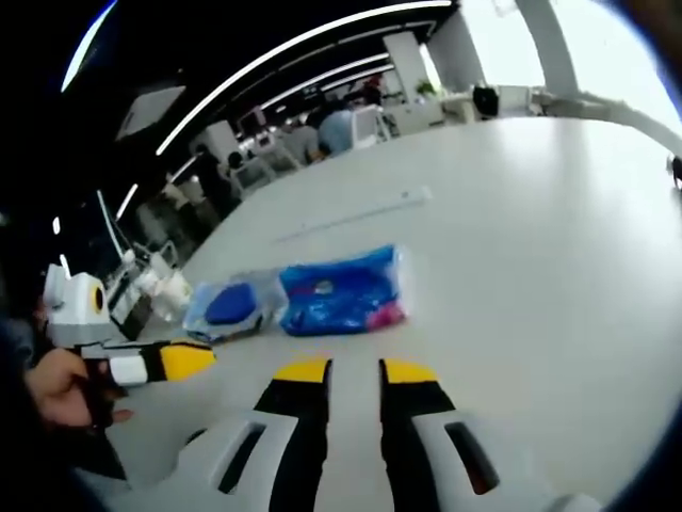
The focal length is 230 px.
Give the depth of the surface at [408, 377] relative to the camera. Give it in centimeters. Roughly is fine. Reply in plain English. Along the camera's viewing axis, the surface at [408, 377] is 8 cm out.
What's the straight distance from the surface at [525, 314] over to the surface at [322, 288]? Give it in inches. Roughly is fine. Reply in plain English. Going straight from the surface at [525, 314] to the surface at [322, 288] covers 8 in.
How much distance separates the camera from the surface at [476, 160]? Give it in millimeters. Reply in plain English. The distance between the lens and the surface at [476, 160] is 393 mm.
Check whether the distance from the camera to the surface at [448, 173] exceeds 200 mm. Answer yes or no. Yes.
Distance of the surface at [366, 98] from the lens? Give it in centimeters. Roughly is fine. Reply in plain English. Seen from the camera, the surface at [366, 98] lies at a depth of 426 cm.
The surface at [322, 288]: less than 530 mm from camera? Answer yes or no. Yes.
